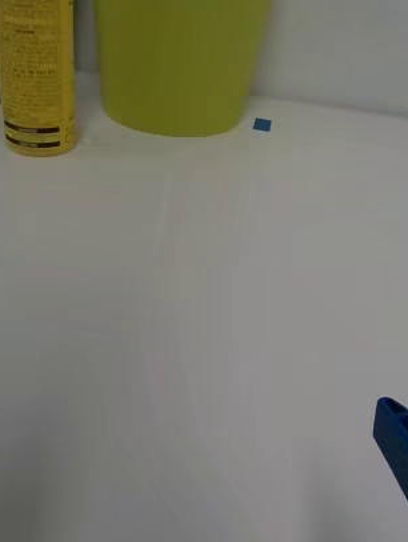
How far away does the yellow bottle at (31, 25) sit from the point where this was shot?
About 394 mm.
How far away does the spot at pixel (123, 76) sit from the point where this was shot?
About 513 mm.
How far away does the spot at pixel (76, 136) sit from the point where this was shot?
About 510 mm.
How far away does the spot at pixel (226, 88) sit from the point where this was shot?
About 522 mm.
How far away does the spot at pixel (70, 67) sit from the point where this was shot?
About 436 mm.
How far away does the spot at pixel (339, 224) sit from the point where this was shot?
About 425 mm.
